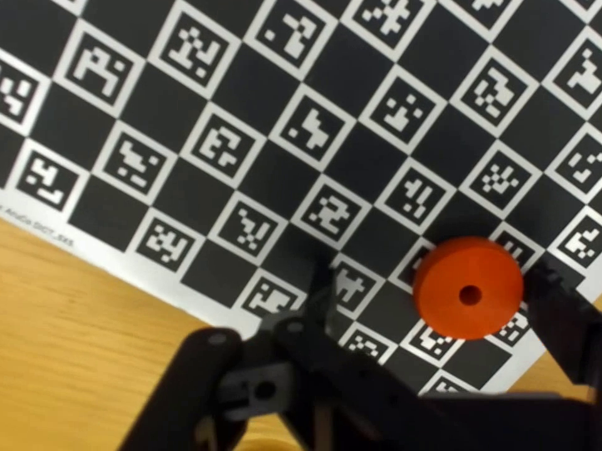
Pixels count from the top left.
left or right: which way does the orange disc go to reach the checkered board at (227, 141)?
Left
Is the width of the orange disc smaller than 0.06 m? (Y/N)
Y
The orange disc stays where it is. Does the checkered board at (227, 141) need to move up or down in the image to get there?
Down
